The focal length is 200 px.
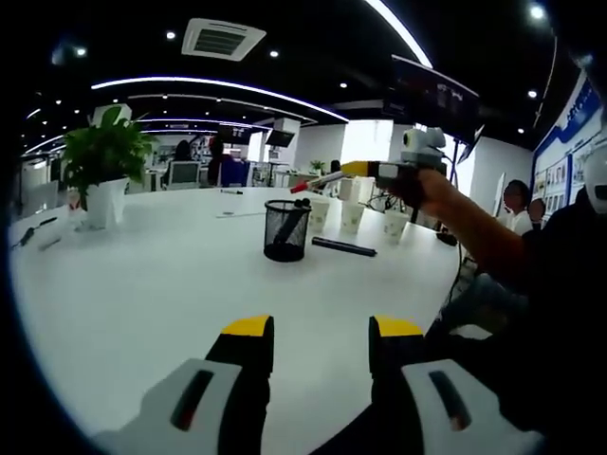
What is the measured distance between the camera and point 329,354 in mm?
179

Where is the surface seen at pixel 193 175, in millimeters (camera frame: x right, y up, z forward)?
(-1672, 738, 2286)

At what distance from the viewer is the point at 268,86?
370.4 cm

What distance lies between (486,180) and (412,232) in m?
4.161

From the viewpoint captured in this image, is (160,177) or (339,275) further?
(160,177)

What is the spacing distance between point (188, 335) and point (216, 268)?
0.486ft

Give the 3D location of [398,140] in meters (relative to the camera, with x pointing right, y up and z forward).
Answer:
(2.097, 2.290, 4.477)

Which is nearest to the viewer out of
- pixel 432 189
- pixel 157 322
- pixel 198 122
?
pixel 157 322

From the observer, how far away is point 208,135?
5.259 metres

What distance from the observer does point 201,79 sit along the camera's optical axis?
2.527 metres

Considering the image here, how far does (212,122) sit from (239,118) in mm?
917

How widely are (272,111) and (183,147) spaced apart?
386.8cm

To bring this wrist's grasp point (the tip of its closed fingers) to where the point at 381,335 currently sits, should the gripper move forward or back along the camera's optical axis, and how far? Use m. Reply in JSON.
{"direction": "back", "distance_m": 0.040}

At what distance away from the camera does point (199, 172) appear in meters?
2.354

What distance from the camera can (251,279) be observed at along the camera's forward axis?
0.959 ft

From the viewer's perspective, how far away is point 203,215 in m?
0.550

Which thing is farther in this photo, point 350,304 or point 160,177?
point 160,177

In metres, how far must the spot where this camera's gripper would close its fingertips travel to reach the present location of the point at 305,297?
0.154

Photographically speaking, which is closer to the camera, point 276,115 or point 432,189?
point 432,189

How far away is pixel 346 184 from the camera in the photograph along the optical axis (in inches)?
178.72

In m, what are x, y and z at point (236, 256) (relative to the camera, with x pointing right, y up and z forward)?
(-0.150, -0.049, 0.352)

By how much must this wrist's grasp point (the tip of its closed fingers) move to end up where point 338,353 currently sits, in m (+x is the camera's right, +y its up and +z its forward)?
(0.025, -0.079, 0.058)

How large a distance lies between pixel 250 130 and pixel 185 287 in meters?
3.678

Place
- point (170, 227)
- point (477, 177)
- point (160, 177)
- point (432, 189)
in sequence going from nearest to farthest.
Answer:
1. point (432, 189)
2. point (170, 227)
3. point (160, 177)
4. point (477, 177)

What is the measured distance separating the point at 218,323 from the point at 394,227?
1.586 ft

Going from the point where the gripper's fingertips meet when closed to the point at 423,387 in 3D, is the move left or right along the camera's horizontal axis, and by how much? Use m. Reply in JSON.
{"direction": "right", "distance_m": 0.038}

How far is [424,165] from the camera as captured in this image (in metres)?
0.299
